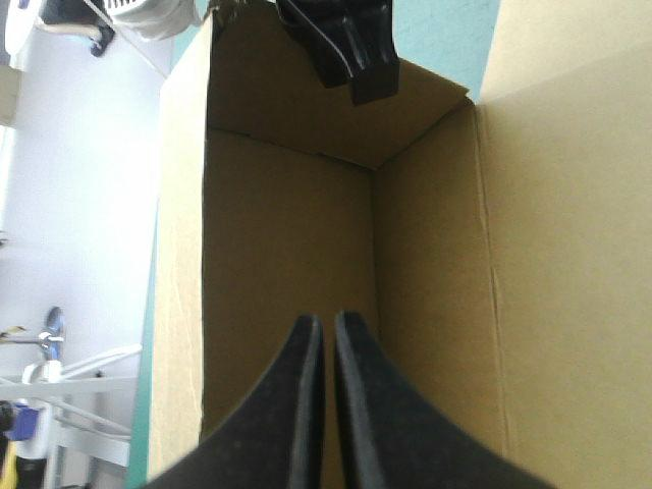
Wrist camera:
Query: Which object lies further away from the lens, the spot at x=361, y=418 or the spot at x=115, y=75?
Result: the spot at x=115, y=75
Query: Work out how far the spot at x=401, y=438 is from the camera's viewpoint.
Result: 0.07 m
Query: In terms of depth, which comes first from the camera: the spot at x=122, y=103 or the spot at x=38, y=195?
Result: the spot at x=122, y=103
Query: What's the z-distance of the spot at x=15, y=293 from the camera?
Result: 3.01 m
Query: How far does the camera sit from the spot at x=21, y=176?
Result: 3.41 m
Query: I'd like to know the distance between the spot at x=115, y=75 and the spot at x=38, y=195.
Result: 0.96 m
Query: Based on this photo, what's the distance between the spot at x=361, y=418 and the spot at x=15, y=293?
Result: 3.47 m
